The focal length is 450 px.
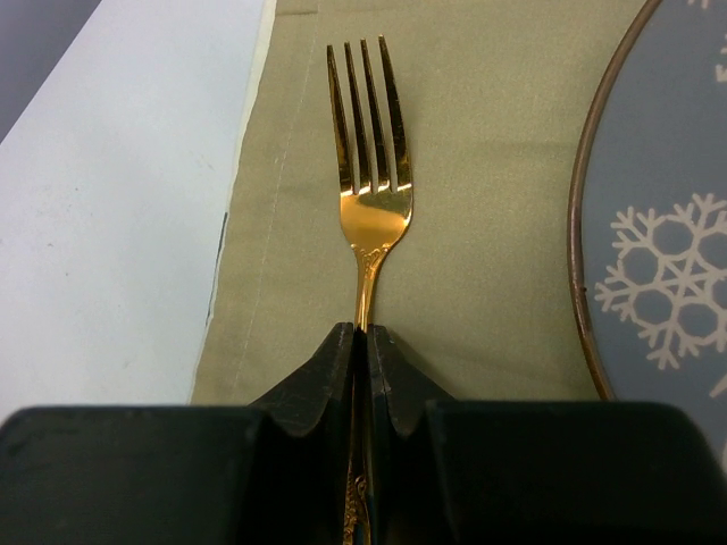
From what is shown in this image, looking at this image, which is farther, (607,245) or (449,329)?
(449,329)

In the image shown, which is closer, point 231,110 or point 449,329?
point 449,329

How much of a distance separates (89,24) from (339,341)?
0.246 metres

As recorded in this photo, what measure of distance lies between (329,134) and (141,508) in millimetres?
151

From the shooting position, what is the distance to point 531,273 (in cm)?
12.9

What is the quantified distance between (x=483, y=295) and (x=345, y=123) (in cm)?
7.8

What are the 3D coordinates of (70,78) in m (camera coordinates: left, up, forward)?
(0.161, 0.107, 0.247)

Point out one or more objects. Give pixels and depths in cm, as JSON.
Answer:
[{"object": "fork", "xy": [367, 194], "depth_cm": 15.2}]

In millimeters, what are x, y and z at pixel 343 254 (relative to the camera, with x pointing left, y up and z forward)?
(6, 6, 156)

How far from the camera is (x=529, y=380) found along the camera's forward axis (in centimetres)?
12.5

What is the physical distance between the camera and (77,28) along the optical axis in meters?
0.276

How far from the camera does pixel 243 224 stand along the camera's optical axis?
6.96 inches

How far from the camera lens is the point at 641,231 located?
112 mm

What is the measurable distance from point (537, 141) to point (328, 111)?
0.250 ft

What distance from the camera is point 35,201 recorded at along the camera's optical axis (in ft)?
0.806

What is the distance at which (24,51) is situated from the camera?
0.277 meters

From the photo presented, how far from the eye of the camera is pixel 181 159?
0.201 meters

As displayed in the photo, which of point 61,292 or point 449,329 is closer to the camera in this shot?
point 449,329
